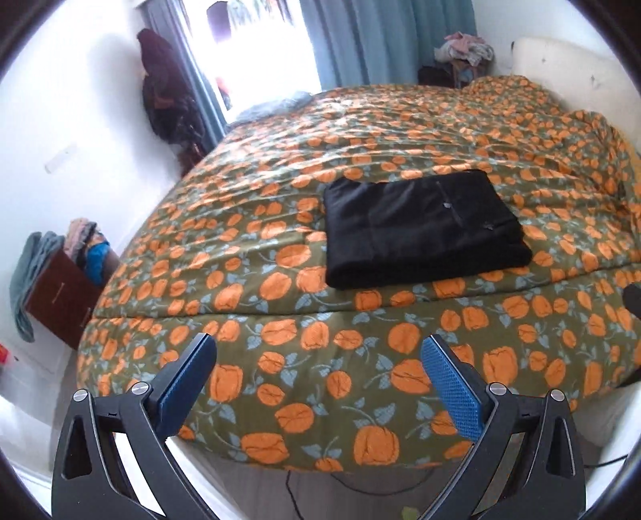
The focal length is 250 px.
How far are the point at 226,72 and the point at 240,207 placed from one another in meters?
2.898

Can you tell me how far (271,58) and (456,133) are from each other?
7.906ft

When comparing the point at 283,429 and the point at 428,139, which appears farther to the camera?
the point at 428,139

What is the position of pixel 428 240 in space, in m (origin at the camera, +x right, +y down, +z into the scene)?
(0.142, -0.032, 0.297)

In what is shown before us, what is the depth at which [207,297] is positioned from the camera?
357mm

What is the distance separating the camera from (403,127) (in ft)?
2.355

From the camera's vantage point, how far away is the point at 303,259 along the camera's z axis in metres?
0.364

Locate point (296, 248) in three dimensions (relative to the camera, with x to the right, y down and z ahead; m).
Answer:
(-0.033, -0.026, 0.387)

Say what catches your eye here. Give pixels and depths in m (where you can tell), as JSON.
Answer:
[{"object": "orange-patterned bedspread", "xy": [321, 360], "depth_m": 0.243}, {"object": "brown wooden box", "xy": [60, 296]}, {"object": "black pants", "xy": [421, 228], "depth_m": 0.320}, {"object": "hanging dark garment", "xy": [164, 92], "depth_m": 1.480}]

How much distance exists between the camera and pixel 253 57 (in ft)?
6.505

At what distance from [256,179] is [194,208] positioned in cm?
18.9

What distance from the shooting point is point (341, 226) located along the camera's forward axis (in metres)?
0.365

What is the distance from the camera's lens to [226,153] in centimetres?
90.6

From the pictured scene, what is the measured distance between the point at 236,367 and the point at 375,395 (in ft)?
0.505

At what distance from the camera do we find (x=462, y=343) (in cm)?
21.7

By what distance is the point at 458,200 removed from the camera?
0.336m

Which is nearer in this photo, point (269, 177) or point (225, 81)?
point (269, 177)

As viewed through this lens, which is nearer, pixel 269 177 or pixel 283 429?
pixel 283 429
